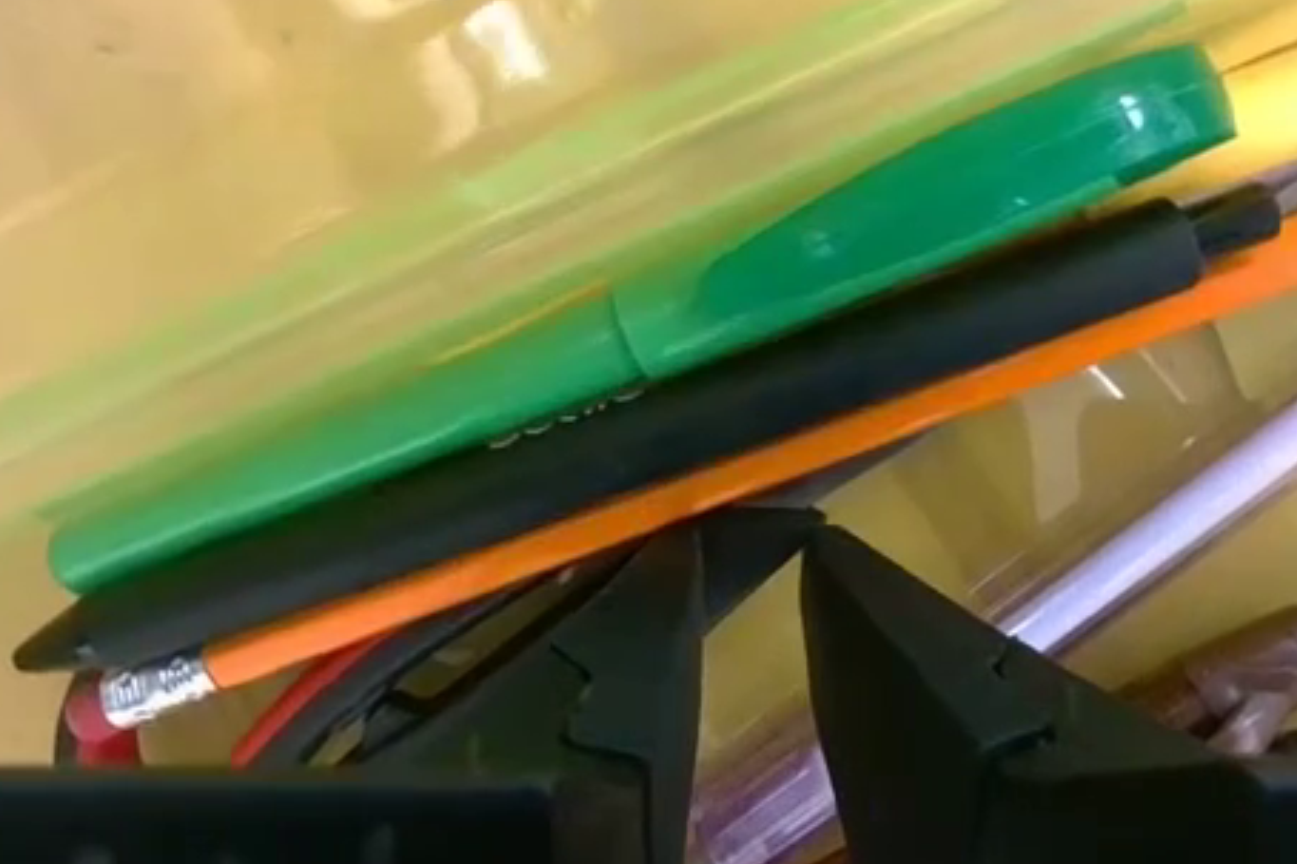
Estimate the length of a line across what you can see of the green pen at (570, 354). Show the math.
Physical span ≈ 14.1 cm
Edges: (53, 570), (1221, 83)
Apparent span = √((1221 - 53)² + (570 - 83)²) = 1265 px
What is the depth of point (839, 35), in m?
0.111
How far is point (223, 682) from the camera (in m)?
0.111
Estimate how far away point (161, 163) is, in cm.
11.3
